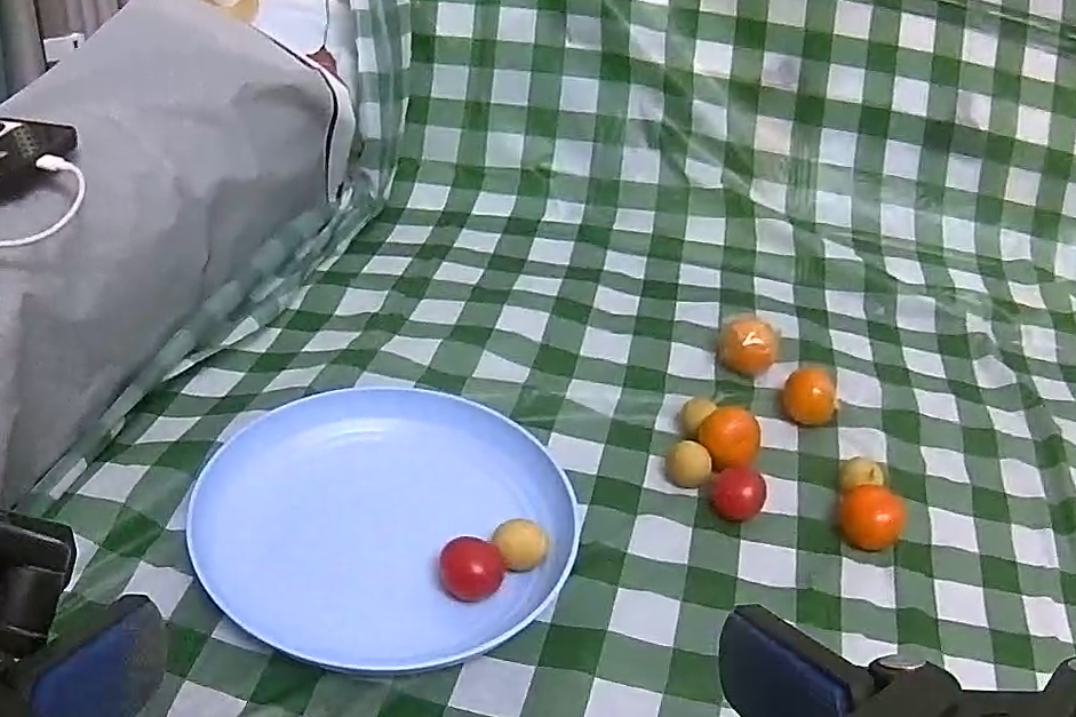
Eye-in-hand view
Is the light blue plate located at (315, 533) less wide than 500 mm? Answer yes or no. yes
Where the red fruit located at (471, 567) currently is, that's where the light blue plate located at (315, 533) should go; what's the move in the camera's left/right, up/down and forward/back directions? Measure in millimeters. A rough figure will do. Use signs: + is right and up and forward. [80, -10, -37]
